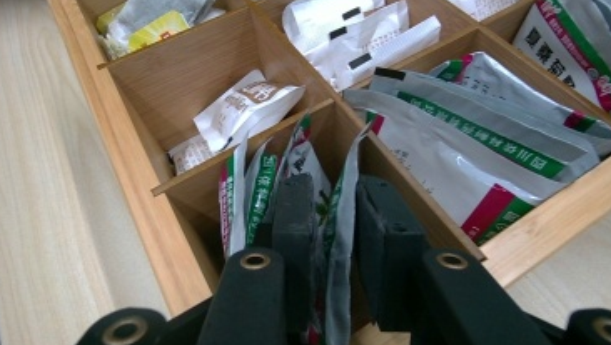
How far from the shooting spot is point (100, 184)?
0.679 ft

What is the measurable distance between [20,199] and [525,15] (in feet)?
0.903

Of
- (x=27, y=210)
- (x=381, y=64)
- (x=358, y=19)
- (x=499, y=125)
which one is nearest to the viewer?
(x=499, y=125)

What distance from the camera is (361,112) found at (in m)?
0.137

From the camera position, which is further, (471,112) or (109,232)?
(109,232)

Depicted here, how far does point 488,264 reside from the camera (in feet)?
0.322

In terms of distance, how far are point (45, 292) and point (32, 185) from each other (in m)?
0.069

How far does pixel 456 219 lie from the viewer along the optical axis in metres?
0.127

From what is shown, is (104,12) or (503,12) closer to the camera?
(503,12)

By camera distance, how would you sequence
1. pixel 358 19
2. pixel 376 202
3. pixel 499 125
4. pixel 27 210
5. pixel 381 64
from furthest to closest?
1. pixel 27 210
2. pixel 358 19
3. pixel 381 64
4. pixel 499 125
5. pixel 376 202

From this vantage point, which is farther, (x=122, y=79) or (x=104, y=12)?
(x=104, y=12)

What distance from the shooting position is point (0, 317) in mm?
170

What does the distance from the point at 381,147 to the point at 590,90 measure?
81mm

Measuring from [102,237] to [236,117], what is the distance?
104 mm

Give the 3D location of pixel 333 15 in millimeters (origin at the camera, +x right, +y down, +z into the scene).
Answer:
(13, -76, 177)

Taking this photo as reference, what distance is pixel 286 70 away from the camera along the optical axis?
0.531 feet

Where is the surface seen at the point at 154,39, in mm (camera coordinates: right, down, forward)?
(-74, -65, 177)

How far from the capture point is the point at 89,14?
0.190 metres

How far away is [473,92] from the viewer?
0.410ft

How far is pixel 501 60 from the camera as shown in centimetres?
14.4

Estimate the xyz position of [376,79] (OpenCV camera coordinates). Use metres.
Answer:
(0.024, -0.032, 0.125)

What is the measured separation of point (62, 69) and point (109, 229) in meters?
0.144

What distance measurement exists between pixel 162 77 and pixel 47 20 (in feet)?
0.676
